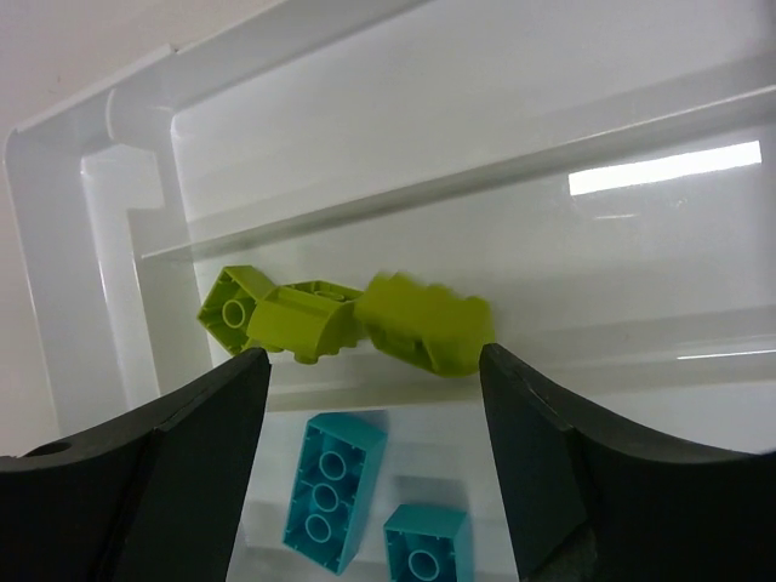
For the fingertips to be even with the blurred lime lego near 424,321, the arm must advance 23 millimeters.
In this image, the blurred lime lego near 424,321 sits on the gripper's right.
